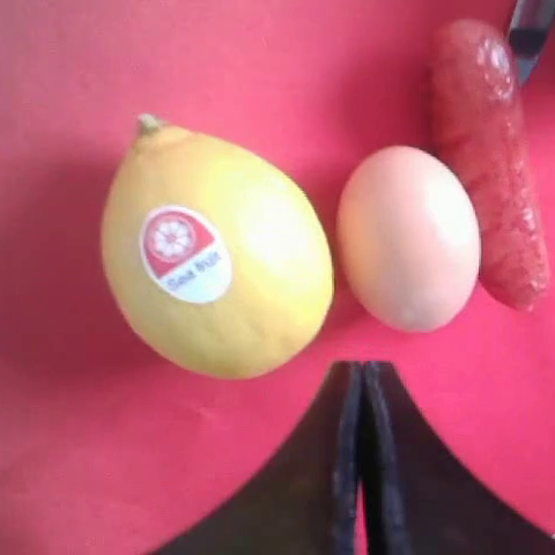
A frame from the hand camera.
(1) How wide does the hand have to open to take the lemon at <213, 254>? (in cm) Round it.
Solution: About 6 cm
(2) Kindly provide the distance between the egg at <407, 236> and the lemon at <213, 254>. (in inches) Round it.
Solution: About 2 in
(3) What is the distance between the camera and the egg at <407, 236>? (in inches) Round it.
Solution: About 6 in
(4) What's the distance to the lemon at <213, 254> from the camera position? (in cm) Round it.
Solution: About 12 cm
